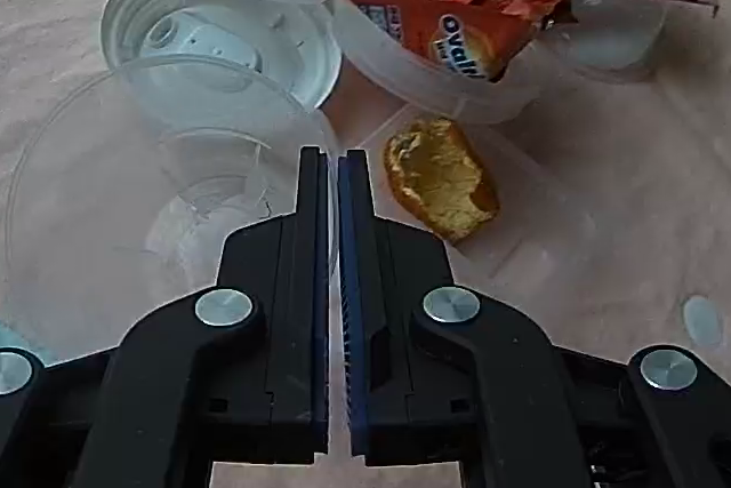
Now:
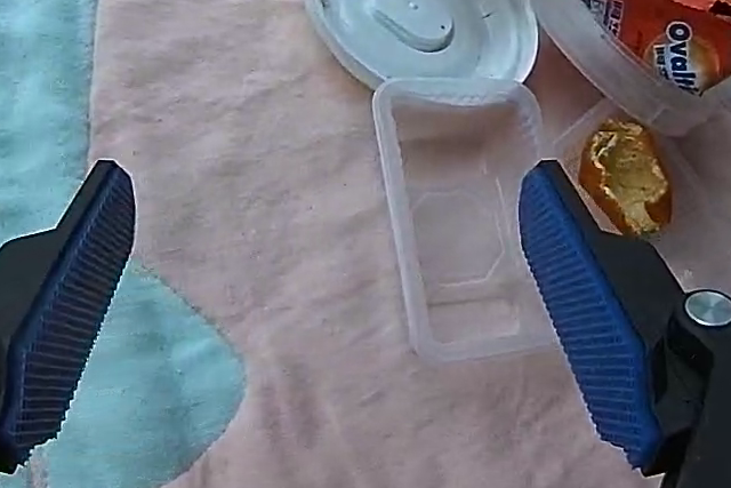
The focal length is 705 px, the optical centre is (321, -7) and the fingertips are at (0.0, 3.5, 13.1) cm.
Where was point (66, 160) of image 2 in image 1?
out of view
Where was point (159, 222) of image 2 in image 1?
[3, 278]
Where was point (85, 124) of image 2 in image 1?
out of view
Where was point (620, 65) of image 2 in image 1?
[410, 68]
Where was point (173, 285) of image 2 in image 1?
[19, 329]
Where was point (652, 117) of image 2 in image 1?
[457, 110]
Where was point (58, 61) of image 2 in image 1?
out of view
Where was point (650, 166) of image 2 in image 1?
[462, 158]
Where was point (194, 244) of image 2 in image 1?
[35, 292]
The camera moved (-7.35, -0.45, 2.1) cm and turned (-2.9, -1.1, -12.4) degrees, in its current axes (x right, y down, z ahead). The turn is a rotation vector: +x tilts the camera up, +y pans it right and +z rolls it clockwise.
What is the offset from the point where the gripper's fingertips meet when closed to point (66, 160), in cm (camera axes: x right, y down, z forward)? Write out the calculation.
Match in image 1: out of view, so can't triangulate
Estimated depth ≈ 19.1 cm
Right of the camera ≈ -7.4 cm
Down from the camera ≈ 4.8 cm
Offset = (right, down, depth) - fingertips = (-7.4, 4.8, 19.1) - (0.0, 3.5, 13.1) = (-7.4, 1.3, 6.0) cm
Between the fingers? no
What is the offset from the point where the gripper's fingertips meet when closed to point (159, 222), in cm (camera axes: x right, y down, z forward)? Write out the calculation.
Match in image 1: (3, 278)
Lens distortion: too large to triangulate
Estimated depth ≈ 19.0 cm
Right of the camera ≈ -4.6 cm
Down from the camera ≈ 6.5 cm
Offset = (right, down, depth) - fingertips = (-4.6, 6.5, 19.0) - (0.0, 3.5, 13.1) = (-4.6, 3.0, 5.9) cm
Between the fingers? no
